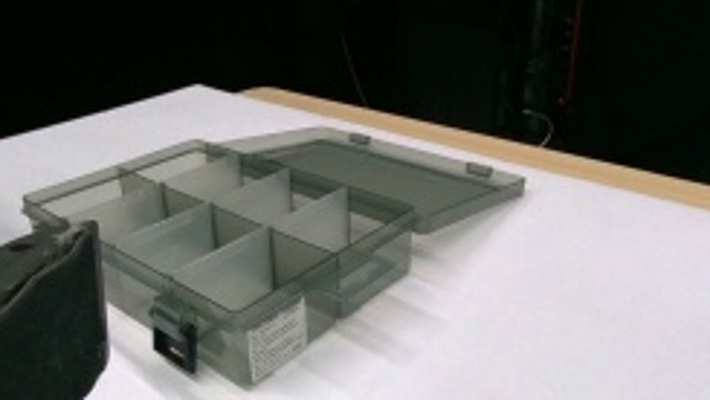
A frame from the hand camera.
Operator: From where the camera is, is the surface at (x=436, y=108) the more distant one compared to the surface at (x=612, y=253)?
Robot: yes
Operator: Quick one: depth of the surface at (x=624, y=146) in feet?
Robot: Roughly 5.3 feet.
Operator: Which is farther out, the surface at (x=218, y=259) or the surface at (x=401, y=18)?
Robot: The surface at (x=401, y=18).
Operator: the depth at the surface at (x=314, y=79) in feet?
Robot: Close to 4.8 feet.
Operator: Estimate the camera's range to the surface at (x=444, y=27). Report lengths in feet.
Robot: That's 4.7 feet.
